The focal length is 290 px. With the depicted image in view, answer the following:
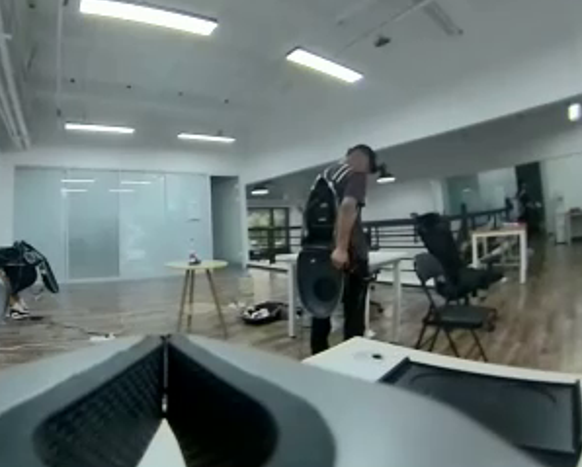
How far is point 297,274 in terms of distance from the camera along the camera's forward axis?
198.8cm

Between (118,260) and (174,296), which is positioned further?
(118,260)

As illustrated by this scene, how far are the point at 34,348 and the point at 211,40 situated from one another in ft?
13.66

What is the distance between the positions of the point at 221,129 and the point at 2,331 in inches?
209.44

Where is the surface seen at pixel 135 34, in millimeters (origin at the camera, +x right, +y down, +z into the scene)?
(-1782, -2552, 2846)

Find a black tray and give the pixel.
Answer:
(502,403)

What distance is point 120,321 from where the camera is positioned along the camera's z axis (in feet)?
9.16

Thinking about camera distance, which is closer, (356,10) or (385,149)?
(356,10)

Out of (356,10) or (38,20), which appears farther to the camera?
(356,10)

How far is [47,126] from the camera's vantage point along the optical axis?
12.524 feet

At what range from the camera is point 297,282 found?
198.5 centimetres

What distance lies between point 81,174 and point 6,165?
4.698 ft

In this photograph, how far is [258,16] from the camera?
10.273 feet

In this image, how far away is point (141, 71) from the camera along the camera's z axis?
3.71 metres

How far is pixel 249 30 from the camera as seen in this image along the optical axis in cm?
337.0

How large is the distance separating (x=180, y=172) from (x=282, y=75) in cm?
265.4

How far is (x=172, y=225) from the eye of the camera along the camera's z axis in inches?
215.43

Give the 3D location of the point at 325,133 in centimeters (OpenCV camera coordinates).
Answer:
(67.6, -175.9, 537.9)
